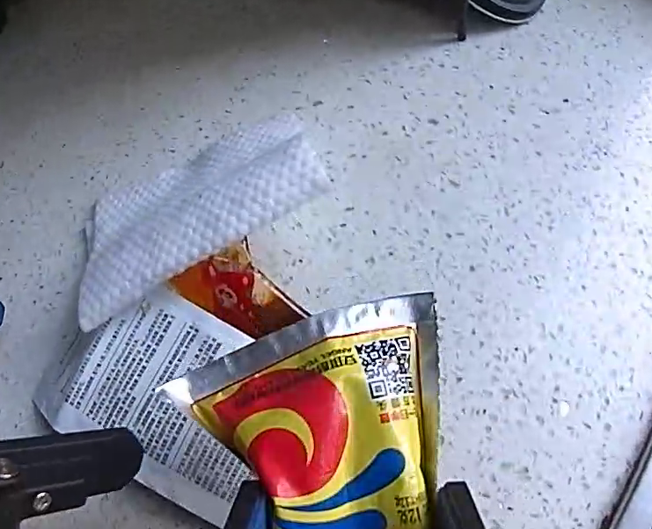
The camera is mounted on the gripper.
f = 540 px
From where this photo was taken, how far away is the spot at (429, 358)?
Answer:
108 millimeters
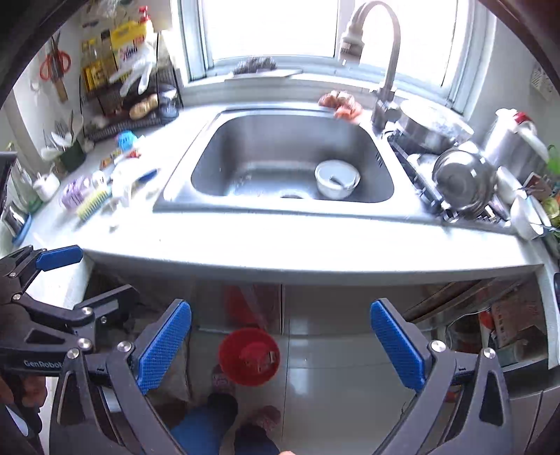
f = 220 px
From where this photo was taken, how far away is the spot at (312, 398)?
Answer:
706 millimeters
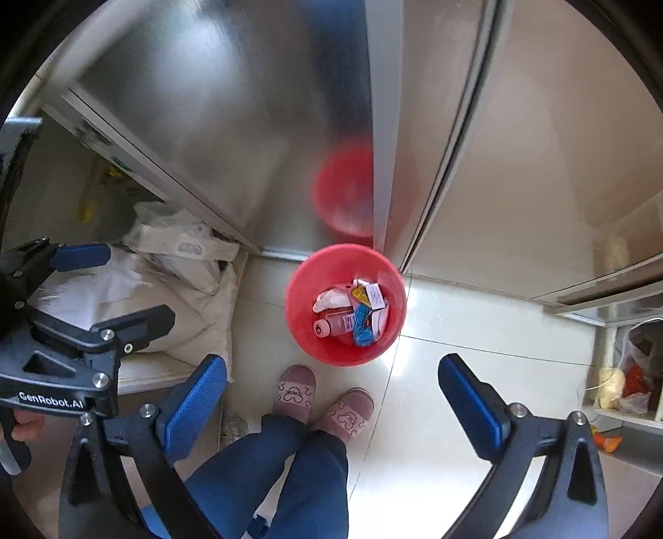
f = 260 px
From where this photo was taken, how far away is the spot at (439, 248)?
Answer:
396 millimeters
